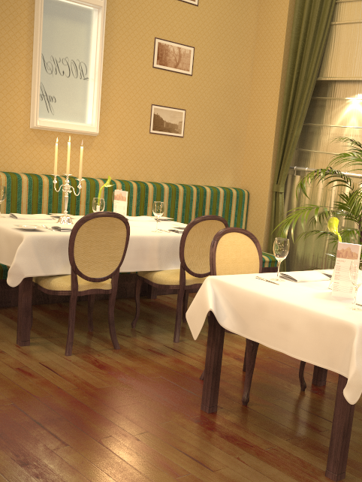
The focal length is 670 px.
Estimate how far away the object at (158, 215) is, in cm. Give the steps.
Edges: (158, 201), (156, 231)
True size ≈ 23.2 cm
Apparent size = √((158 − 156)² + (231 − 201)²) = 30 px
Distance = focal length × true size ÷ apparent size = 670 × 23.2 ÷ 30 = 518.1 cm
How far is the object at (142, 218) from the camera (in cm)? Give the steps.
Edges: (127, 218), (154, 218)
True size ≈ 23.8 cm
Apparent size = 154 − 127 = 27 px
Distance = focal length × true size ÷ apparent size = 670 × 23.8 ÷ 27 = 590.6 cm
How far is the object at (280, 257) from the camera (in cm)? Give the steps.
Edges: (281, 238), (278, 279)
True size ≈ 22.5 cm
Apparent size = √((281 − 278)² + (279 − 238)²) = 41 px
Distance = focal length × true size ÷ apparent size = 670 × 22.5 ÷ 41 = 367.7 cm
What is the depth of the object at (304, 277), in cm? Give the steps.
Edges: (281, 278), (328, 276)
True size ≈ 26.8 cm
Apparent size = √((328 − 281)² + (278 − 276)²) = 47 px
Distance = focal length × true size ÷ apparent size = 670 × 26.8 ÷ 47 = 382.0 cm
